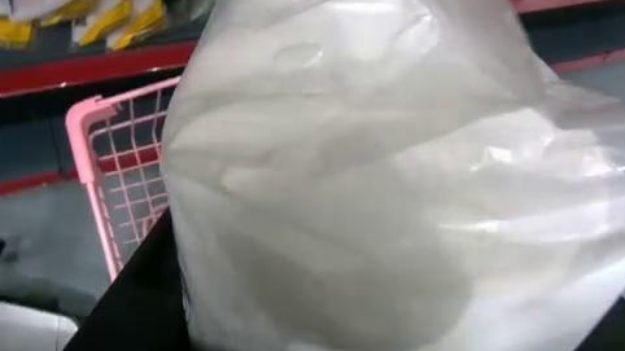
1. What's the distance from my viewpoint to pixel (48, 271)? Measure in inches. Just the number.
37.8
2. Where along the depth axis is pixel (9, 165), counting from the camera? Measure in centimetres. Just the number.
92.8
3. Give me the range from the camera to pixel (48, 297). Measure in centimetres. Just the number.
95.8
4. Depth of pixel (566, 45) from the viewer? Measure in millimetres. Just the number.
1419
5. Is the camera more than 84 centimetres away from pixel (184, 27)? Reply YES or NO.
NO.
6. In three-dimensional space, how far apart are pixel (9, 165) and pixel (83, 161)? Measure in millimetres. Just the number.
700
